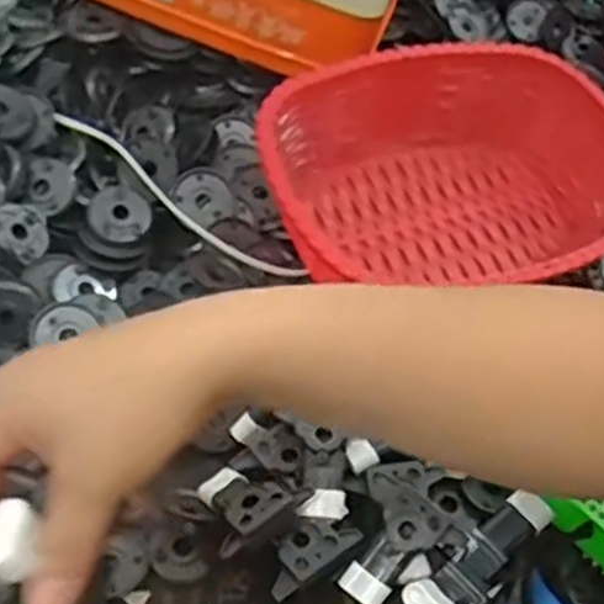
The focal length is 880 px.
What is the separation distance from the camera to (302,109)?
597 millimetres

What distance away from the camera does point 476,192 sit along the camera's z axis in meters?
0.66

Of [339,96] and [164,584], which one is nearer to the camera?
[164,584]

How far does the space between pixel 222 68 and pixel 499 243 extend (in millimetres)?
253

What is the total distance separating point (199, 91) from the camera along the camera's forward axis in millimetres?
695

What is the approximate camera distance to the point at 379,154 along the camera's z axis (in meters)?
0.66

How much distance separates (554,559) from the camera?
47.9 centimetres

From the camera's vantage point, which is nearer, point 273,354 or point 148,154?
point 273,354

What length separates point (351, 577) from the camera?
459mm

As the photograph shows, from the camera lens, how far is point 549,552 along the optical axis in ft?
1.57

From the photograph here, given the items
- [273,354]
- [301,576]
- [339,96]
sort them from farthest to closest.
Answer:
[339,96] → [301,576] → [273,354]

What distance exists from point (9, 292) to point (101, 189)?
0.331 ft

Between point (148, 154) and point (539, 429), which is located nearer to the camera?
point (539, 429)

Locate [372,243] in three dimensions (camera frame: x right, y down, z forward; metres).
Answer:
(0.049, -0.040, 0.608)

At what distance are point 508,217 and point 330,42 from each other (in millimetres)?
183

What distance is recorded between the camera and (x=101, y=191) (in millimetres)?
594

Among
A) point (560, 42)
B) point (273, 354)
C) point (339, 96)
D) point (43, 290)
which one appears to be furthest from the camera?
point (560, 42)

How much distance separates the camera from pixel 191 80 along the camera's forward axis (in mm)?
684

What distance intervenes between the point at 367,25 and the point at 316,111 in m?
0.10

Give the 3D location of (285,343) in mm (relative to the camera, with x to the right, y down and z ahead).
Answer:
(-6, 15, 305)

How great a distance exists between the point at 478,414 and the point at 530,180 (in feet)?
1.31

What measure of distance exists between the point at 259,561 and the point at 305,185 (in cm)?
26.7

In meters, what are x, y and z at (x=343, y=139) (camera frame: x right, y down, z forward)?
(0.030, -0.117, 0.646)
